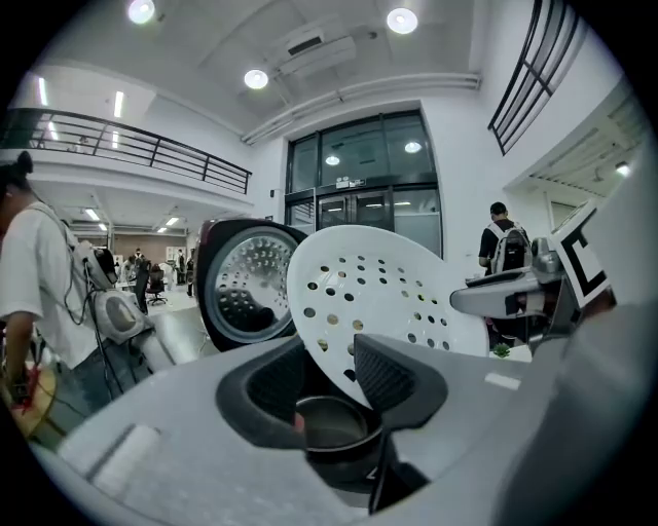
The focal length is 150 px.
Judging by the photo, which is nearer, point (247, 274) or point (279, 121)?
point (247, 274)

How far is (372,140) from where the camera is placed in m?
2.878

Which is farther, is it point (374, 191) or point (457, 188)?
point (374, 191)

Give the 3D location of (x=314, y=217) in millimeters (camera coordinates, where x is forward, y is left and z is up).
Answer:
(3487, 298, 1008)

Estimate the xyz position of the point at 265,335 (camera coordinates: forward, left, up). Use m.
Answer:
(0.274, 0.119, -0.146)

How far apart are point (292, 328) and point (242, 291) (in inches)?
5.49

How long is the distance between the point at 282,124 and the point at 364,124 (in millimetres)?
2110

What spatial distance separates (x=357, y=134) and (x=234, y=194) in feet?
11.024

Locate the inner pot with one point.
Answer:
(331, 421)

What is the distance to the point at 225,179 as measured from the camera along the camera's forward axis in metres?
3.413

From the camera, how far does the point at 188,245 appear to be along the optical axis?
628.7 centimetres

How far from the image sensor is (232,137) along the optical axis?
10.922 feet

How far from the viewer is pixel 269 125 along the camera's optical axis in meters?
3.268

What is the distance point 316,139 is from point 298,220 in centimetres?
224.6

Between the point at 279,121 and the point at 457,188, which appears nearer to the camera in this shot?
the point at 457,188

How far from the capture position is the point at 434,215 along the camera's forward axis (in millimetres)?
2475

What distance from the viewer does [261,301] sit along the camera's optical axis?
282 millimetres

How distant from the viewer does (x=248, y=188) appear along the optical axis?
4078 mm
